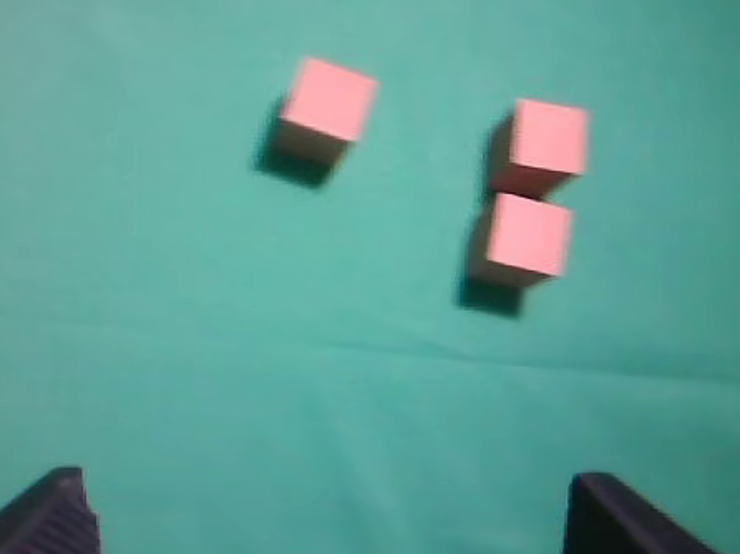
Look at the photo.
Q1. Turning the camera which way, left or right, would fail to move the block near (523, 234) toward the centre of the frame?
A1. Left

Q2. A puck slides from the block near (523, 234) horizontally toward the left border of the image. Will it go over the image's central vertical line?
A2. Yes

